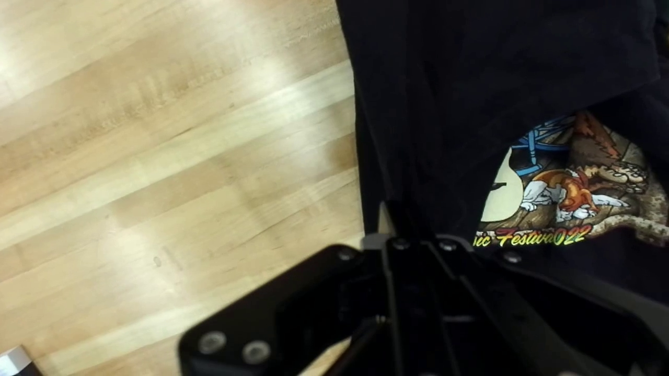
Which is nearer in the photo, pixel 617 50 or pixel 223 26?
pixel 617 50

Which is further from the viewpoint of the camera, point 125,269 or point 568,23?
point 125,269

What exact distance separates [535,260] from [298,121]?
0.726 ft

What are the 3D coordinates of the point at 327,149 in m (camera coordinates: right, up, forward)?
(-0.006, 0.032, 0.310)

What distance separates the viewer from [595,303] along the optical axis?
0.325ft

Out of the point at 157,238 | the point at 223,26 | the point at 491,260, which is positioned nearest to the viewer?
the point at 491,260

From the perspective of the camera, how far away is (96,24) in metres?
0.295

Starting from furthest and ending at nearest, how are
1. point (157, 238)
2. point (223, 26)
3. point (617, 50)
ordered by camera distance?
point (157, 238) → point (223, 26) → point (617, 50)

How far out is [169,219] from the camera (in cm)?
32.4

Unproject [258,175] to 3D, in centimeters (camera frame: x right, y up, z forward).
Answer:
(-6.3, 1.1, 31.5)

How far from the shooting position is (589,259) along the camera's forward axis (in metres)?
0.291

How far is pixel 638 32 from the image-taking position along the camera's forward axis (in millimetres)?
230

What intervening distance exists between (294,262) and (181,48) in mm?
194

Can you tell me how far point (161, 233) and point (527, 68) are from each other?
30.8cm

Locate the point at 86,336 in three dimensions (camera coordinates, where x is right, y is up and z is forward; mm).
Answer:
(-227, -135, 351)

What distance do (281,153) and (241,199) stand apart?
0.052 m

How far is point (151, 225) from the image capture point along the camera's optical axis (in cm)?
32.6

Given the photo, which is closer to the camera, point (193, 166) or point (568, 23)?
point (568, 23)

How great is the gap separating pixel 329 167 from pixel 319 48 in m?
0.093

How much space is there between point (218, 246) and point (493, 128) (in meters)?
0.236

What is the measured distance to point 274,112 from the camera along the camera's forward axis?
0.998ft

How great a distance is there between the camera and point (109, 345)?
0.352 metres

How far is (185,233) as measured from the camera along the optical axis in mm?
326
